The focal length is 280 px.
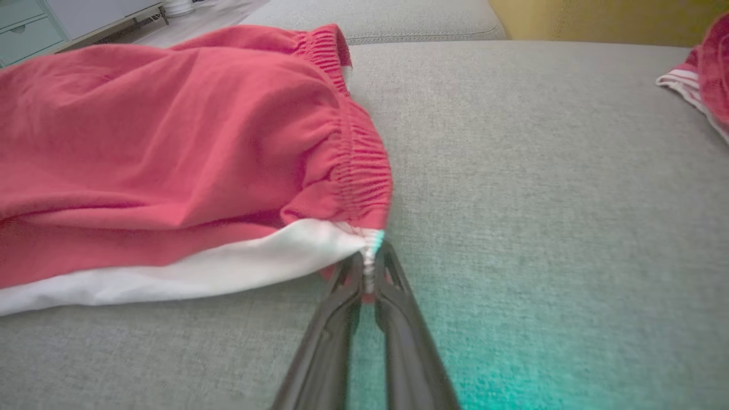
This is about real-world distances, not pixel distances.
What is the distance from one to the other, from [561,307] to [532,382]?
0.03 meters

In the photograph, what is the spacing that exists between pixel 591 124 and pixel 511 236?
0.10 meters

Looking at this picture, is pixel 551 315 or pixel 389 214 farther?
pixel 389 214

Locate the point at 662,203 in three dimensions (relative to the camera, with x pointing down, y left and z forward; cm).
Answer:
(-1.1, -12.9, 11.7)

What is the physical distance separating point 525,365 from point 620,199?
90 mm

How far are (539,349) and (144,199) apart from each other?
0.16 m

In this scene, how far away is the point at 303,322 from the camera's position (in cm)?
10.1

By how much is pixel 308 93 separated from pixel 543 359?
124 millimetres

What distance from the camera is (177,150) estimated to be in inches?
4.52

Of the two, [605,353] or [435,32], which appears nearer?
[605,353]

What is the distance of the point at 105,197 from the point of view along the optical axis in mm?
114

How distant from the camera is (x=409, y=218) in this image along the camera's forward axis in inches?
4.83

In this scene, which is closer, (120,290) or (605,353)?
(605,353)

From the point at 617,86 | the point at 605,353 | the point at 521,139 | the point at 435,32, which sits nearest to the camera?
the point at 605,353

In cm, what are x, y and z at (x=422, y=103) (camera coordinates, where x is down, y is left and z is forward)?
(-8.0, -3.7, 18.1)

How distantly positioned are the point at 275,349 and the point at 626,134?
20.3 centimetres

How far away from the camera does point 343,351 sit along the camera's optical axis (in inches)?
2.55

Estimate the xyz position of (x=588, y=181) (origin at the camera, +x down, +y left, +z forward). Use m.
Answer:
(-0.021, -0.103, 0.127)

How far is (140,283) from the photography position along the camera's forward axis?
4.27 inches

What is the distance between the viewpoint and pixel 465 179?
134 mm

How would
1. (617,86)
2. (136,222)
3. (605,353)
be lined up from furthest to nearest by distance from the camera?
(617,86), (136,222), (605,353)

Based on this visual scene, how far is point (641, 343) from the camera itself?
3.41 inches

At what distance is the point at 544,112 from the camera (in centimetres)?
16.5
